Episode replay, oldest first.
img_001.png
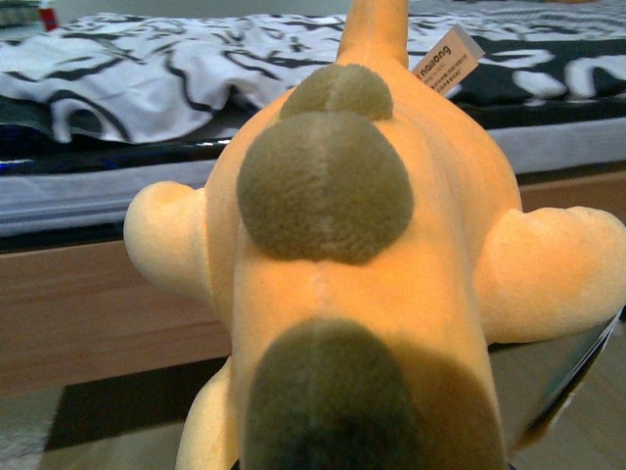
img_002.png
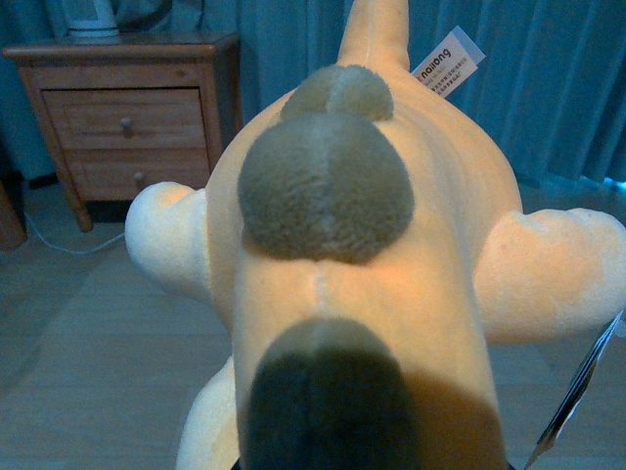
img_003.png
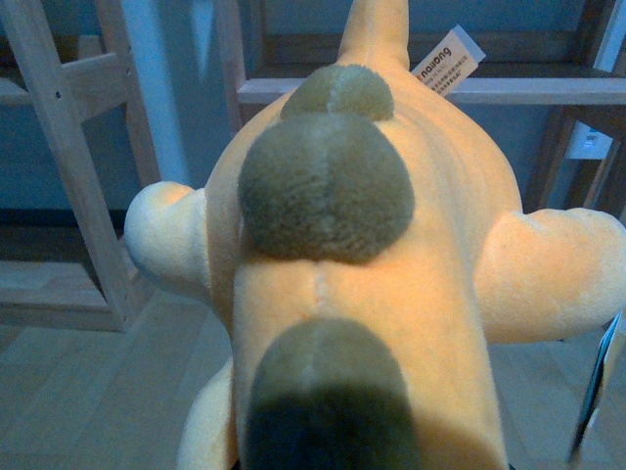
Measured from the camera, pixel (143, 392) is 0.71 meters away.
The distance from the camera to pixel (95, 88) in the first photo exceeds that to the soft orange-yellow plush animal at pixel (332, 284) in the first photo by 0.23 meters.
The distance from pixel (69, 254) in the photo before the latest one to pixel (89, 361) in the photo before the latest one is 0.42 meters.
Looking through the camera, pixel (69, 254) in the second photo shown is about 1.06 meters away.
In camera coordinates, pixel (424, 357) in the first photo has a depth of 0.06 meters.
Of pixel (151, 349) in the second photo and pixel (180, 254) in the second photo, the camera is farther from pixel (151, 349) in the second photo.
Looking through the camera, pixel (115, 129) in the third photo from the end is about 0.28 meters away.
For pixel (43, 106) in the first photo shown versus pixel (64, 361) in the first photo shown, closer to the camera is pixel (43, 106) in the first photo shown.
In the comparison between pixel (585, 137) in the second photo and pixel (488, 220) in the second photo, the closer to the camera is pixel (488, 220) in the second photo.
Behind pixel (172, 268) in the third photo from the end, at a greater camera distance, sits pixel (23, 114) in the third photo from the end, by 0.14 meters.
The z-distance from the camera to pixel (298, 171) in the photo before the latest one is 0.06 meters.
